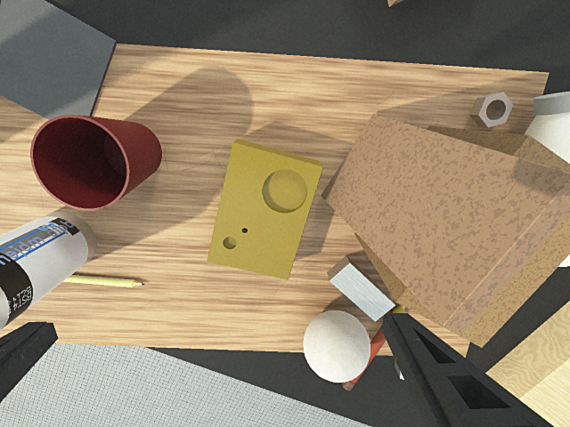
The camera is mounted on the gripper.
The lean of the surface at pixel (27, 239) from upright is 0 deg.
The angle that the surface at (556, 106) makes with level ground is 42 deg.
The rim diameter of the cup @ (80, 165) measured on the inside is 61 millimetres.
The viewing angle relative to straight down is 18 deg.
